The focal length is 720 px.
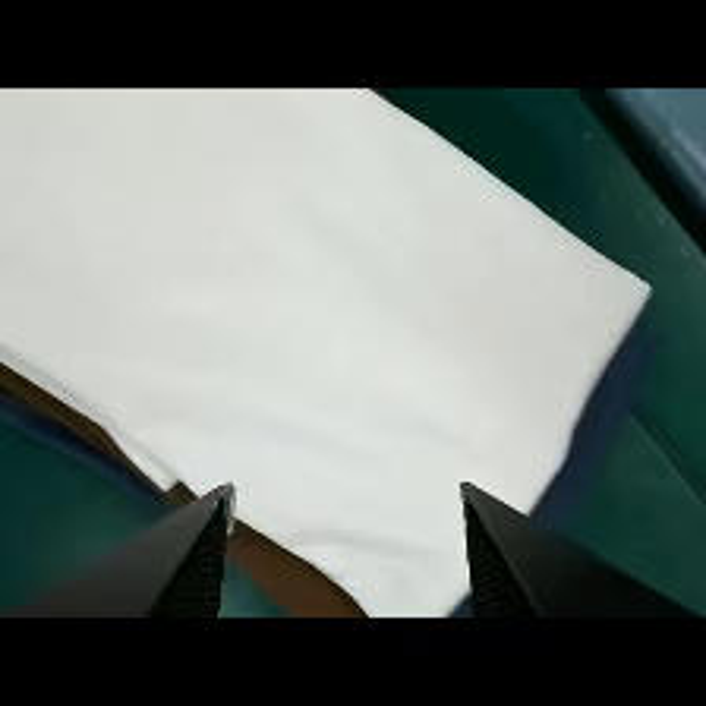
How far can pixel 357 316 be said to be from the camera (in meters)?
0.398

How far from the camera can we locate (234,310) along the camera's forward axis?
1.320 feet

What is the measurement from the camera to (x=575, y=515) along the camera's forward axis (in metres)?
0.407

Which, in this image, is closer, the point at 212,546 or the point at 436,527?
the point at 212,546

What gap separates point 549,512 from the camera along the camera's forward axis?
16.10 inches

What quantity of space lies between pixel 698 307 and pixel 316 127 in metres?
0.234

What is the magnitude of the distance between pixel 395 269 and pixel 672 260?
157mm

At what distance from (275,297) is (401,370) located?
8.0cm

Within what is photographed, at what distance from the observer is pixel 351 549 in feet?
1.332

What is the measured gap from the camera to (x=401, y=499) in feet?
1.319

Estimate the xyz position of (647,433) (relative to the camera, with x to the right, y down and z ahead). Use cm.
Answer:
(19.1, 2.3, 40.6)

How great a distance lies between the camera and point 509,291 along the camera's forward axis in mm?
396

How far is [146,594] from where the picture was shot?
0.378ft

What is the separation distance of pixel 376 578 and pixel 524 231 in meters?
0.209

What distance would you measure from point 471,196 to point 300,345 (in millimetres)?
124

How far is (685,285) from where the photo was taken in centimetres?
40.6

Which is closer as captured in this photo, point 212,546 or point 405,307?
point 212,546

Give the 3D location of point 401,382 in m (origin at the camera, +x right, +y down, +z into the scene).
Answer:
(0.053, -0.005, 0.398)

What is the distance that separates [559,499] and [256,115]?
272 millimetres

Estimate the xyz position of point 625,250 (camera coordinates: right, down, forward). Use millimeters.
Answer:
(179, -80, 407)
